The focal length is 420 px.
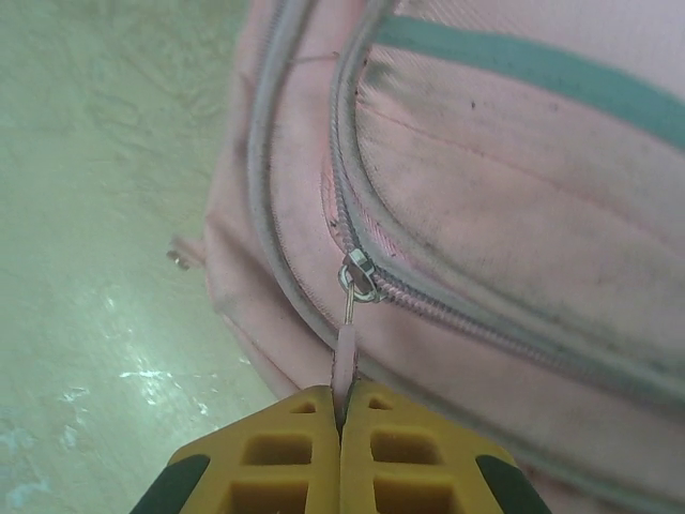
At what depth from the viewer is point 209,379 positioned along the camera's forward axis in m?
0.19

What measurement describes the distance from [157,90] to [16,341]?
14.0cm

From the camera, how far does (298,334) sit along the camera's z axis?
174 mm

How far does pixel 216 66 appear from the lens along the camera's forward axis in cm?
22.2

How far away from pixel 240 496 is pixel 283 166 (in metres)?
0.15

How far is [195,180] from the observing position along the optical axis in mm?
210

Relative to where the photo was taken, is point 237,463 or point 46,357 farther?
point 46,357

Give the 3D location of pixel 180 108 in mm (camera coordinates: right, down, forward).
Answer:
(-83, -75, 217)

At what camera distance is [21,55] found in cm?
22.1

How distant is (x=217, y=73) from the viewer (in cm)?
22.1

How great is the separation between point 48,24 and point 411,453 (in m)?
0.28

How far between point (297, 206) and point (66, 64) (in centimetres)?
15.3

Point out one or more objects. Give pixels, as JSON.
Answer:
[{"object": "silver slider", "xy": [359, 278]}]

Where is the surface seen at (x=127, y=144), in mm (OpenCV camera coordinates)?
(-108, -56, 213)

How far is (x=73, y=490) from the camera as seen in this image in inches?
7.23

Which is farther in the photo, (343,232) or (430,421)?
(343,232)

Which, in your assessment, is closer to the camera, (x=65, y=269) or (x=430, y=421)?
(x=430, y=421)

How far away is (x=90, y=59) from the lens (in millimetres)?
221
